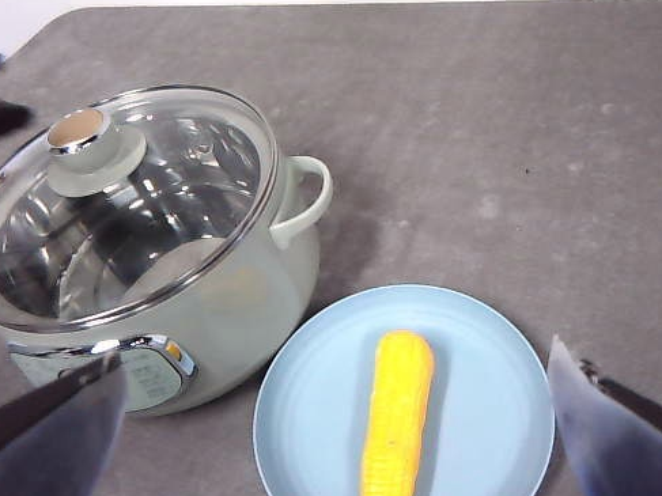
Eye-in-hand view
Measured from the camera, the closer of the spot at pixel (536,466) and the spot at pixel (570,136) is the spot at pixel (536,466).
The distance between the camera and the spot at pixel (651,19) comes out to 650 millimetres.
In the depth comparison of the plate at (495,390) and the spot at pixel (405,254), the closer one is the plate at (495,390).
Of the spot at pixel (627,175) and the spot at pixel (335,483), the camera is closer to the spot at pixel (335,483).
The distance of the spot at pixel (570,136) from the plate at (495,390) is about 272 millimetres.
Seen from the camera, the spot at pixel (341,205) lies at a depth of 578 millimetres.
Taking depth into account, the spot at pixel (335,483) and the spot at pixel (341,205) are 262 millimetres apart.
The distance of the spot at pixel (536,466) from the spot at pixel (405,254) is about 208 millimetres.
